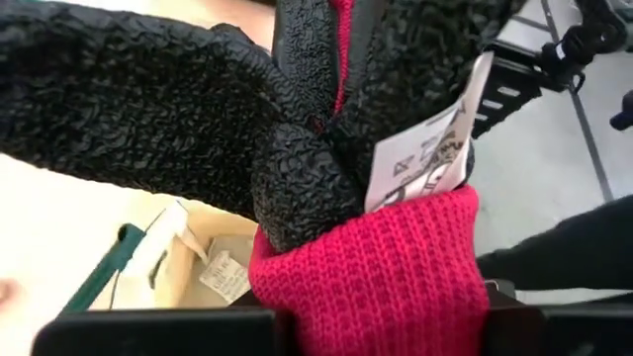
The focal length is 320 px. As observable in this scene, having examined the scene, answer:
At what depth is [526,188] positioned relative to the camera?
178.7 centimetres

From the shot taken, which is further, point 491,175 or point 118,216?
point 491,175

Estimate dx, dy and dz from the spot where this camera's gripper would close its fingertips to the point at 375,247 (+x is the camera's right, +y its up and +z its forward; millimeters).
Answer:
(1, 7, -49)

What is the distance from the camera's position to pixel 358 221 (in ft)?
0.210

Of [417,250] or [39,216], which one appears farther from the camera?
[39,216]

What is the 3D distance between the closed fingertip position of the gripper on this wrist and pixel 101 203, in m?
0.328

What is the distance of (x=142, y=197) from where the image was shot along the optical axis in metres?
0.348

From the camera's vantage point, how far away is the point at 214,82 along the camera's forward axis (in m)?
0.069

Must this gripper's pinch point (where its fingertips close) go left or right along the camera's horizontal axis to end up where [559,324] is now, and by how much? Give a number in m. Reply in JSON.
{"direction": "right", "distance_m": 0.016}

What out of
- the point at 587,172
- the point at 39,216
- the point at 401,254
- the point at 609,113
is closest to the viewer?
the point at 401,254

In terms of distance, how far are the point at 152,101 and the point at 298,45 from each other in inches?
1.51

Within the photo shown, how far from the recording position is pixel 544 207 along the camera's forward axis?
1.768 meters

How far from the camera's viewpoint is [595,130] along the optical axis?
2202mm

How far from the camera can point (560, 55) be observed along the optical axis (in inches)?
23.80

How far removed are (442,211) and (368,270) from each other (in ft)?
0.066

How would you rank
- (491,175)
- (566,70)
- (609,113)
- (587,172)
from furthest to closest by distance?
(609,113) → (587,172) → (491,175) → (566,70)

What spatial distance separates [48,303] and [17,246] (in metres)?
0.063

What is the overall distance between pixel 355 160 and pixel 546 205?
2137mm

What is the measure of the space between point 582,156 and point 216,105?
261.7cm

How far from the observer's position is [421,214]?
0.064 m

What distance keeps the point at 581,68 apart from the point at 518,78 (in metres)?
0.108

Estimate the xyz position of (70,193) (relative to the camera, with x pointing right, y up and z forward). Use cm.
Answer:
(-25.8, -1.2, 32.9)

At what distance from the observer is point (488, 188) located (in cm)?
170.9

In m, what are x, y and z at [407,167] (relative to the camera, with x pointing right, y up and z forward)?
(0.018, 0.003, 0.065)

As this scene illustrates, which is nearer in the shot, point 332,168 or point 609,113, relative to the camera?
point 332,168

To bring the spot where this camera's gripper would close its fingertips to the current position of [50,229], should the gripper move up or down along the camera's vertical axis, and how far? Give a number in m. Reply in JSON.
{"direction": "down", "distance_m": 0.029}

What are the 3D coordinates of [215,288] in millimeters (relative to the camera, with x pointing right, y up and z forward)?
(-107, -110, 329)
